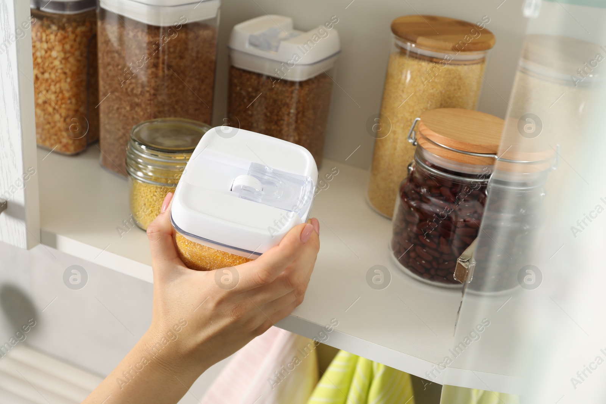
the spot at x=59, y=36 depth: 75.0 cm.
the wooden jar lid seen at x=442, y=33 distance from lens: 69.7 cm.
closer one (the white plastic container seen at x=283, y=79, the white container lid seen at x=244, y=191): The white container lid.
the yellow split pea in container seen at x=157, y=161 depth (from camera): 66.9 cm.
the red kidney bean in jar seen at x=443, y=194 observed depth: 64.4 cm.
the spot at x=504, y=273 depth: 51.3 cm.
